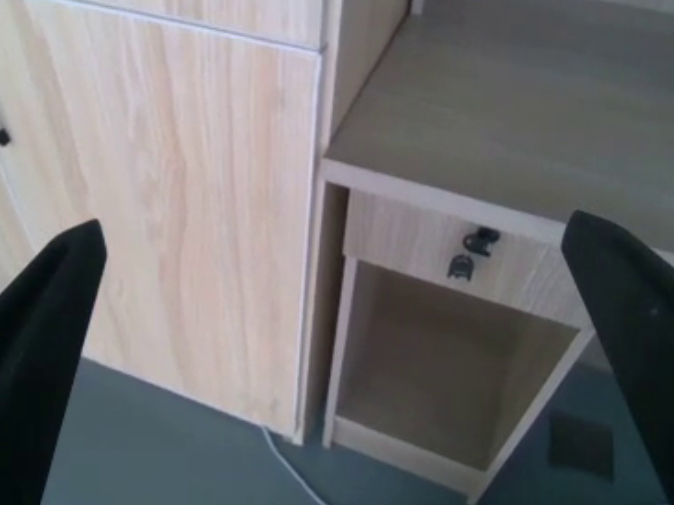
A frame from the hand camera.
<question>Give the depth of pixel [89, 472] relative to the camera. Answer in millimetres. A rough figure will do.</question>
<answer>1093 millimetres from the camera.</answer>
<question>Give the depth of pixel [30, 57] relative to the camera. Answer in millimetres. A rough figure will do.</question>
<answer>627 millimetres from the camera.</answer>
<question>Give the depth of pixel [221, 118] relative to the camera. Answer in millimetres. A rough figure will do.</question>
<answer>597 millimetres from the camera.</answer>
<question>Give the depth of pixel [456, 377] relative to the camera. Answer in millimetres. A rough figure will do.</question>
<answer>1122 millimetres from the camera.</answer>
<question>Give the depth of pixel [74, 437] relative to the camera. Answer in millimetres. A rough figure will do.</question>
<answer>1124 millimetres from the camera.</answer>
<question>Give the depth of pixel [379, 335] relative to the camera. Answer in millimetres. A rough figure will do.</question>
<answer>1164 millimetres from the camera.</answer>
